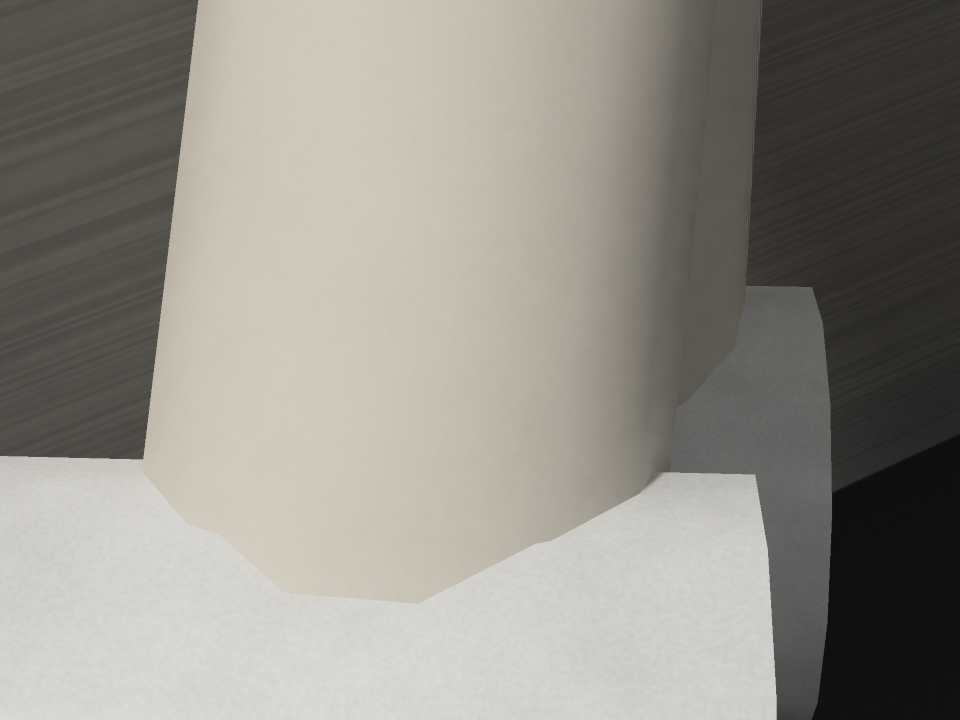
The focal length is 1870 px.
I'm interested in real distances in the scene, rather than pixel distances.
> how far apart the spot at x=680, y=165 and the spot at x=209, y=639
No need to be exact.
The real-world distance between the spot at x=680, y=165 and the spot at x=209, y=639 is approximately 0.09 metres.
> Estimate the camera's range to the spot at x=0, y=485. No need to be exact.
Seen from the camera, the spot at x=0, y=485 lies at a depth of 0.25 metres.
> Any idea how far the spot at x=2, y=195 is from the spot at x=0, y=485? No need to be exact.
The distance of the spot at x=2, y=195 from the spot at x=0, y=485 is about 0.18 metres.
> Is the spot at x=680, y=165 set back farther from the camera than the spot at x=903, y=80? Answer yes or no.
No.
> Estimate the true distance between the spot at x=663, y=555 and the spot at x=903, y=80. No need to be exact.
A straight line from the spot at x=663, y=555 to the spot at x=903, y=80 would be 0.34 metres long.
